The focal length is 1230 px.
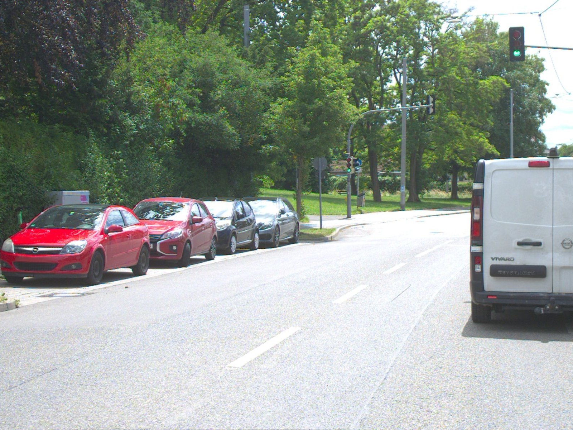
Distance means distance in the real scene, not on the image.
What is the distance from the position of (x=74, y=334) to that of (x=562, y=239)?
5.46m

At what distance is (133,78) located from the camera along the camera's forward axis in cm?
3643

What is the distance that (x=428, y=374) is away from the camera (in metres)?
10.6

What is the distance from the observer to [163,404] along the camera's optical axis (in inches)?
349

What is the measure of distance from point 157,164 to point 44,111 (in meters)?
4.11

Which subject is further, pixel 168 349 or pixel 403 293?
pixel 403 293

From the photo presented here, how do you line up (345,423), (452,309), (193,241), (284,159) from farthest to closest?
(284,159), (193,241), (452,309), (345,423)

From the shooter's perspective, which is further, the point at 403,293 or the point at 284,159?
the point at 284,159

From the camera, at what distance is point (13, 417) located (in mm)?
8512

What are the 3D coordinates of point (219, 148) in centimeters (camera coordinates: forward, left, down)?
(4330, 236, -232)

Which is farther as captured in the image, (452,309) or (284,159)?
(284,159)

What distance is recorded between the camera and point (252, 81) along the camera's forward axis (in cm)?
4142

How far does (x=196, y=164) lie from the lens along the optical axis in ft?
135

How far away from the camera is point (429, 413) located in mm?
8805

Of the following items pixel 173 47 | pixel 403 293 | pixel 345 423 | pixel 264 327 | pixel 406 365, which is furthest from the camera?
pixel 173 47

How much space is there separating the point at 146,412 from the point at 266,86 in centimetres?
3428

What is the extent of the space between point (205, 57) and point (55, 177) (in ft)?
40.7

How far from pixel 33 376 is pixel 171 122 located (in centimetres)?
2653

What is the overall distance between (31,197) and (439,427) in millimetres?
21688

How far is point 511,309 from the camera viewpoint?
1347 centimetres

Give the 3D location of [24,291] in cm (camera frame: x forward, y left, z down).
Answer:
(2043, 437, 127)

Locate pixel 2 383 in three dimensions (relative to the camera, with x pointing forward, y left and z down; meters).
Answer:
(9.95, 2.31, 1.36)

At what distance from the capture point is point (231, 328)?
13.8 m
